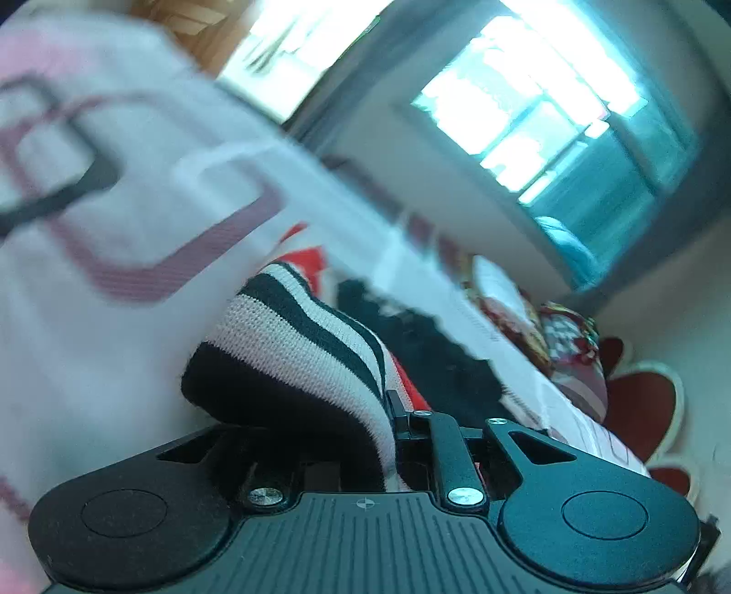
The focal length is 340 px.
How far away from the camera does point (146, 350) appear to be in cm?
14.9

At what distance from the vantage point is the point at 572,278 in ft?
6.429

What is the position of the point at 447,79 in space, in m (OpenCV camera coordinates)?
(0.453, -1.367, 1.579)

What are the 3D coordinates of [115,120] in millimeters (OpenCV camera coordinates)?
(-246, -190, 218)

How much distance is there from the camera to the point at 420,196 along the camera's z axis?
1.830m

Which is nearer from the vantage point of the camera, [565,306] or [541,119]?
[541,119]

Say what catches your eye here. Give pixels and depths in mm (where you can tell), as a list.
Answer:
- bed (92, 329): 131 mm
- striped knit sweater (293, 347)

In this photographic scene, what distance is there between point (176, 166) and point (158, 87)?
19.8cm

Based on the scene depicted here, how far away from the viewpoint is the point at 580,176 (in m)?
2.333

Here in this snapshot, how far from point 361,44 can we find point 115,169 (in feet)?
5.689

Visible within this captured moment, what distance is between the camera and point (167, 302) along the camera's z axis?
17.8 centimetres

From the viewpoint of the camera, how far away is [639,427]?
52.69 inches

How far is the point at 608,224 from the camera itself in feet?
7.808

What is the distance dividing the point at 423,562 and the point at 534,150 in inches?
89.23

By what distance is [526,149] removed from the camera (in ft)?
5.799

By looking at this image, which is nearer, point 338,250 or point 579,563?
point 579,563

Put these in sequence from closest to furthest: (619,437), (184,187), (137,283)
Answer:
(137,283), (184,187), (619,437)

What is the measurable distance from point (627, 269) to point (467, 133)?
1332 mm
